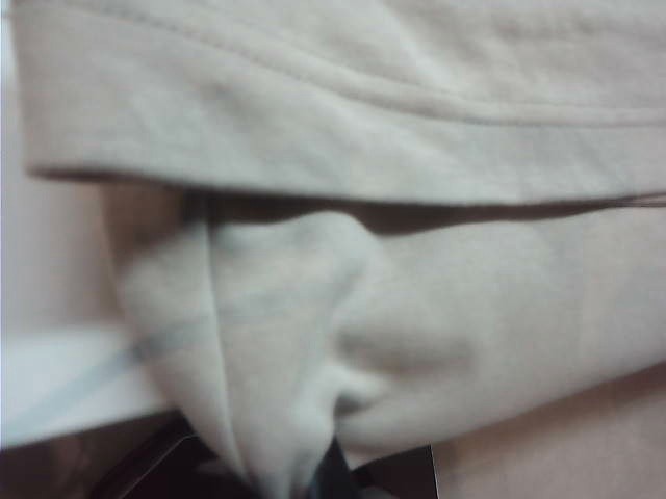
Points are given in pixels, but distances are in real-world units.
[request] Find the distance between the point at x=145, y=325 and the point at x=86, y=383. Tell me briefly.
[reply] Around 1.6 cm, point to point.
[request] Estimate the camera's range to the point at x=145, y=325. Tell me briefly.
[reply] The depth is 7.9 cm.
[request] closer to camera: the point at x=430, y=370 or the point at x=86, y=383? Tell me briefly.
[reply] Pretty sure it's the point at x=86, y=383.
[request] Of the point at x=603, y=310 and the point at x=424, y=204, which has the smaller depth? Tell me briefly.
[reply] The point at x=424, y=204 sits closer.
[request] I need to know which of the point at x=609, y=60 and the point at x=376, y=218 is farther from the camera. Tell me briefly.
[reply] It's the point at x=609, y=60.
